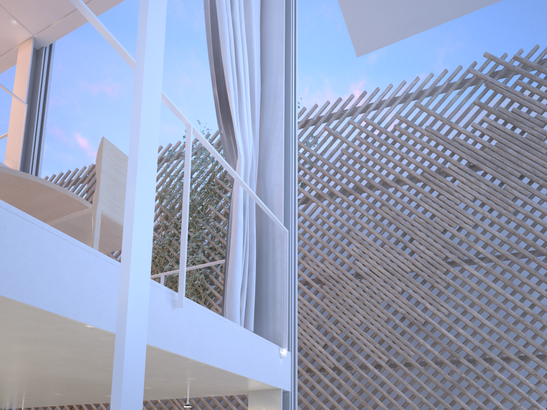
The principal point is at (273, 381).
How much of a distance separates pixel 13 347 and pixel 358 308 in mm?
2807

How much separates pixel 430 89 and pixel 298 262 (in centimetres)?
179

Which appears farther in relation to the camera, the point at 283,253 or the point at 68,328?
the point at 283,253

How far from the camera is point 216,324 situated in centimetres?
133

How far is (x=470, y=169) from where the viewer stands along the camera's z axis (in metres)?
3.40

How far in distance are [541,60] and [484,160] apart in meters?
0.97

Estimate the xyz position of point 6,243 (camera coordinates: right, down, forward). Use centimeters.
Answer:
(-46, -24, 75)

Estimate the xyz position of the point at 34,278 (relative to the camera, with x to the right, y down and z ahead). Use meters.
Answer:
(-0.43, -0.19, 0.79)

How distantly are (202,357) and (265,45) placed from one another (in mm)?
1689

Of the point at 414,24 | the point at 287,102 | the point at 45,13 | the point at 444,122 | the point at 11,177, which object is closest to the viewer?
the point at 11,177

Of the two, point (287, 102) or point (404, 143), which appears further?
point (404, 143)

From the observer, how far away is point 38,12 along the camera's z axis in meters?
2.79

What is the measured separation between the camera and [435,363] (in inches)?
132

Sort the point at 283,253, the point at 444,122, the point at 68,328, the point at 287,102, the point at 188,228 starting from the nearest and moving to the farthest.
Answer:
the point at 68,328 < the point at 283,253 < the point at 287,102 < the point at 444,122 < the point at 188,228

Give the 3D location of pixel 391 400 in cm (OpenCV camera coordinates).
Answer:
(89, 14, 332)

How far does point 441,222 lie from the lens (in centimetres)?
340

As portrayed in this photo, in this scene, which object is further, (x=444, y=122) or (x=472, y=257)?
(x=444, y=122)

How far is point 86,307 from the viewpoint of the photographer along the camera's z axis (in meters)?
0.89

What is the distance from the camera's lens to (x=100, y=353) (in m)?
1.15

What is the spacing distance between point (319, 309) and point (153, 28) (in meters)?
4.81

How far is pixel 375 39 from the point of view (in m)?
3.18

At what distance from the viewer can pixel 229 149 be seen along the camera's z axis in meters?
2.03

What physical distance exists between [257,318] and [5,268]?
114 centimetres
